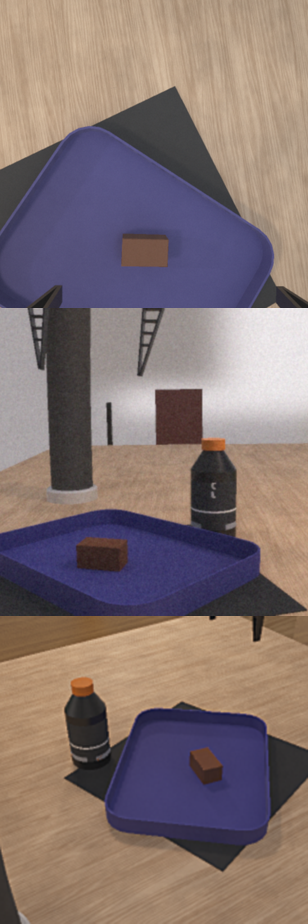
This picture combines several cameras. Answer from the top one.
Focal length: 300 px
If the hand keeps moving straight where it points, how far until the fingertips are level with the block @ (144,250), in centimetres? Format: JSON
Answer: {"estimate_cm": 17.3}
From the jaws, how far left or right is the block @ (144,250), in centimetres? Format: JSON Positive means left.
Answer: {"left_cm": 1.3}
